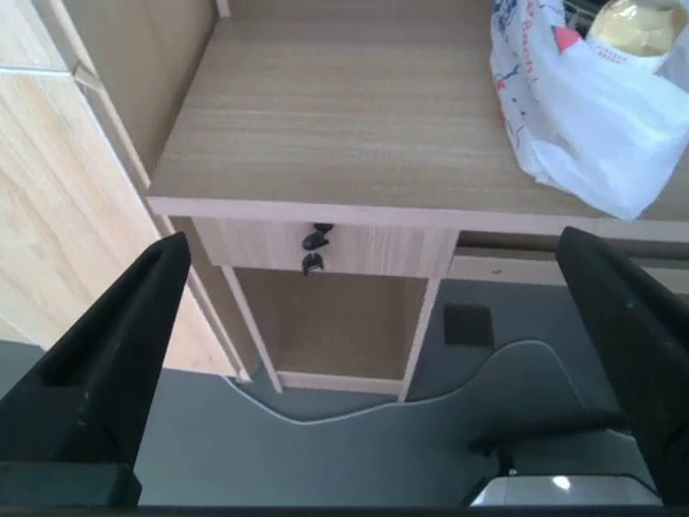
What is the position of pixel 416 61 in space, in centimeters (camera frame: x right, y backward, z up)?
(8.6, -58.1, 23.7)

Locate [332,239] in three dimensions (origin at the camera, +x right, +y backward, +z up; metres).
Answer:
(-0.015, -0.513, 0.020)

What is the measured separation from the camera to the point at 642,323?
98mm

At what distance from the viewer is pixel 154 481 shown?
37.53 inches

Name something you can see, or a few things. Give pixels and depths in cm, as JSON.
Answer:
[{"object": "bag", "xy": [615, 122], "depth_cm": 38.6}]

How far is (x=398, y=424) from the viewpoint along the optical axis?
101.4 cm

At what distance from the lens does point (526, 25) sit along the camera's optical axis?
453mm

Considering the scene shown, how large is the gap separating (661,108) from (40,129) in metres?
0.540

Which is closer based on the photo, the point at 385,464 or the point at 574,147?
the point at 574,147

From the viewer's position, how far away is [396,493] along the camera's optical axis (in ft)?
3.068

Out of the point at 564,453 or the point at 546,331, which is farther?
the point at 546,331

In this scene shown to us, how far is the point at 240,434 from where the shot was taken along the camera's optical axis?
1003mm

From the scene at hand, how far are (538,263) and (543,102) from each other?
0.579 ft

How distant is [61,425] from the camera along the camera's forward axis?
0.072m

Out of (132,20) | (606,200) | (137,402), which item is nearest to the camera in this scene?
(137,402)

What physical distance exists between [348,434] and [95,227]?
0.669 meters

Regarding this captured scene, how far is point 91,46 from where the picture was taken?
1.322 feet

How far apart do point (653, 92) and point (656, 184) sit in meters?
0.081
